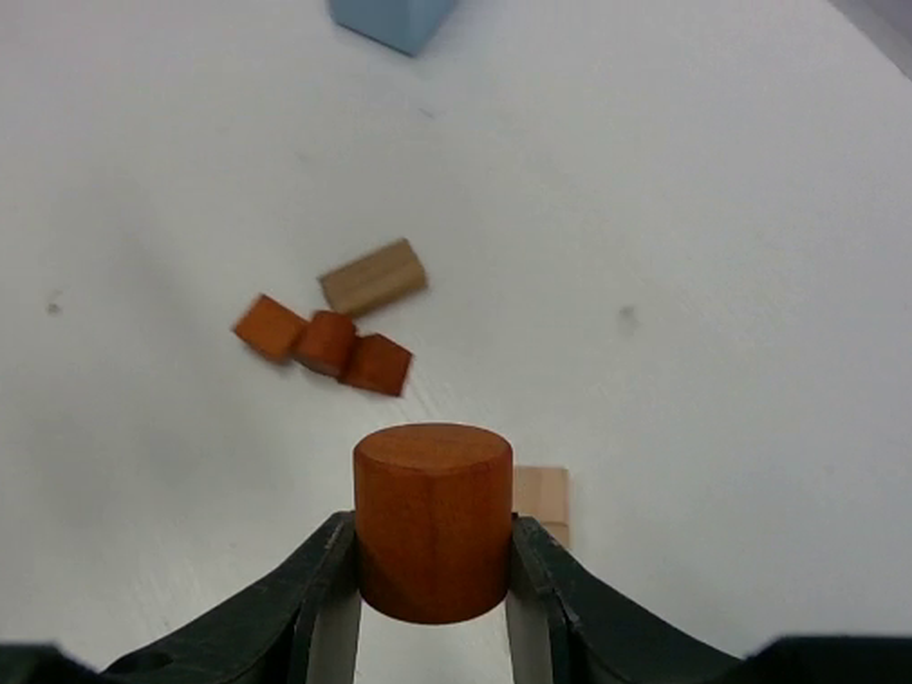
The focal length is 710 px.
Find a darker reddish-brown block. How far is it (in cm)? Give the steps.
Pixel: (380, 361)
Opposite edges: (353, 355), (405, 376)
Span in pixels = sqrt((405 - 353)**2 + (376 - 355)**2) = 56 px
Physical span ~ 3.2 cm
Depth = focal length * physical span / span in pixels = 710 * 3.2 / 56 = 40.6 cm
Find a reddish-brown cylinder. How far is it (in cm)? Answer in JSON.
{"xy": [432, 482], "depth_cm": 11.7}
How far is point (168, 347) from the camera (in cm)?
43.3
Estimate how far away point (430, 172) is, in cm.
46.2
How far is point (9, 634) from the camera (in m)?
0.386
